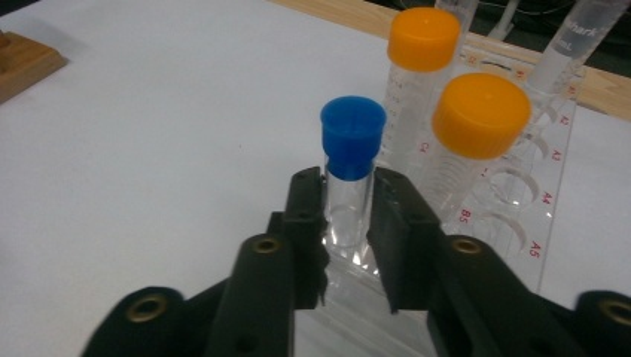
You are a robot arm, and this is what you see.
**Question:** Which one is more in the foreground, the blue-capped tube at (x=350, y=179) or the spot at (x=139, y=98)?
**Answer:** the blue-capped tube at (x=350, y=179)

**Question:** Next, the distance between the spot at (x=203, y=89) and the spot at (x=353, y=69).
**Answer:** around 130 mm

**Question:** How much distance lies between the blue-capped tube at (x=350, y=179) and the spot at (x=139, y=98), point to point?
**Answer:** around 253 mm

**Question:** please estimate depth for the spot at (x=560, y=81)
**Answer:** around 146 mm

